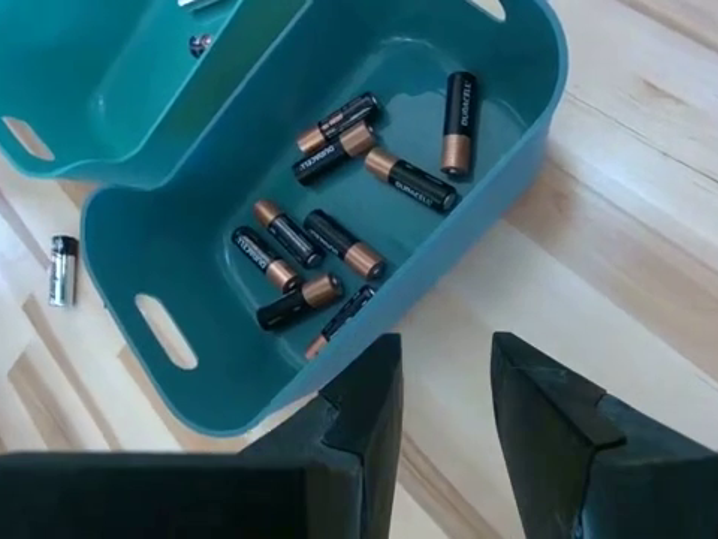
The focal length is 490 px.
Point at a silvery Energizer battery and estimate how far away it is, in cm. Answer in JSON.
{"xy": [63, 276], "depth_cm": 33.6}
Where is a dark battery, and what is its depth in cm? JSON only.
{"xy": [322, 291], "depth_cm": 25.0}
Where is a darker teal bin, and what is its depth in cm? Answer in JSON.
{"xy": [385, 47], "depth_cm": 26.2}
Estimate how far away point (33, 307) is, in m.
0.358
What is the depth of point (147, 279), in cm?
24.0
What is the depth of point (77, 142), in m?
0.316
